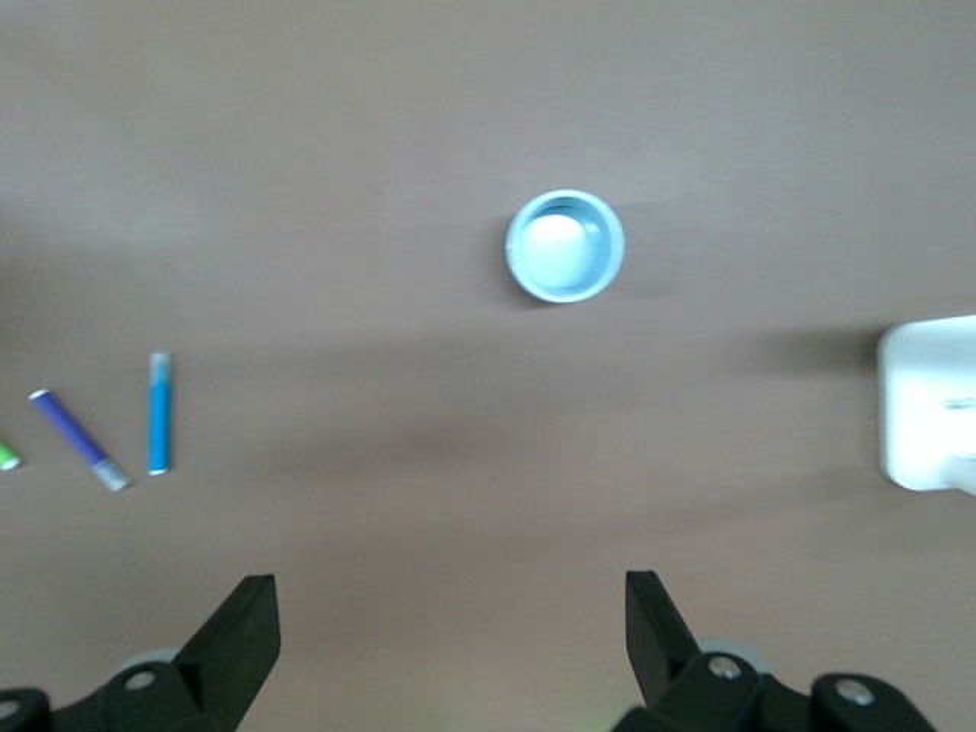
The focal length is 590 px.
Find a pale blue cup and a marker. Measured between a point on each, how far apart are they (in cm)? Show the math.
Pale blue cup: pixel (565, 247), depth ≈ 55.5 cm
Marker: pixel (49, 404), depth ≈ 61.6 cm
Gap across the image ≈ 55.6 cm
Depth gap = 61.6 - 55.5 = 6.1 cm
Total distance = √(gap across the image² + depth gap²) = √(55.6² + 6.1²) = 55.9 cm
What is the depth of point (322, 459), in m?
0.622
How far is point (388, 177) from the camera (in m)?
0.565
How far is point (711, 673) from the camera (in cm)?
10.2
